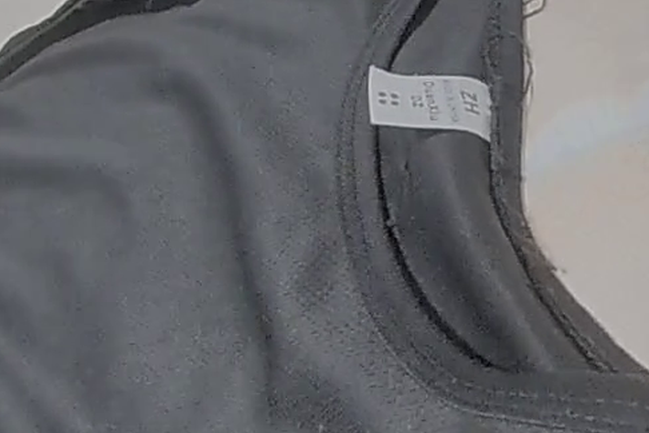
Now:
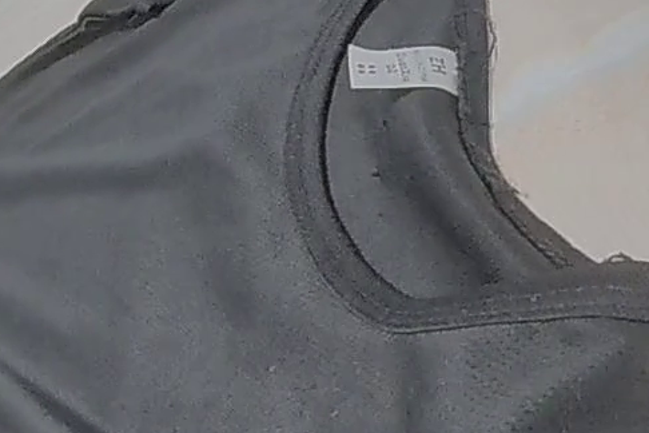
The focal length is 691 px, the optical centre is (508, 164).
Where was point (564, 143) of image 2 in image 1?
[611, 212]
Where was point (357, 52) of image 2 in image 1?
[381, 74]
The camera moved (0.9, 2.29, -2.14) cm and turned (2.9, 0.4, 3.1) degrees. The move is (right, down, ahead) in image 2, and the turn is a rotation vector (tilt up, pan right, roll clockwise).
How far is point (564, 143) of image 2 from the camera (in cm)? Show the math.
Match in image 1: (611, 212)
Lens distortion: small
Without the rotation = (611, 212) rotated by (-2.9, -0.4, -3.1) degrees = (610, 242)
Shift in y = 242 − 143 = 99 px
Pixels from centre = 242 − 164 = 78 px
Depth = (focal length × move down − pixels from centre × move ahead) / shift = (691 × 2.29 − 78 × (-2.14)) / 99 = (1582.39 − (-166.92)) / 99 = 1749.31 / 99 = 17.7 cm
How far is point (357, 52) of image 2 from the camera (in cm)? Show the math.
Match in image 1: (381, 74)
Lens distortion: small
Without the rotation = (381, 74) rotated by (-2.9, -0.4, -3.1) degrees = (373, 116)
Shift in y = 116 − 52 = 64 px
Pixels from centre = 116 − 164 = -48 px
Depth = (focal length × move down − pixels from centre × move ahead) / shift = (691 × 2.29 − (-48) × (-2.14)) / 64 = (1582.39 − 102.72) / 64 = 1479.67 / 64 = 23.1 cm
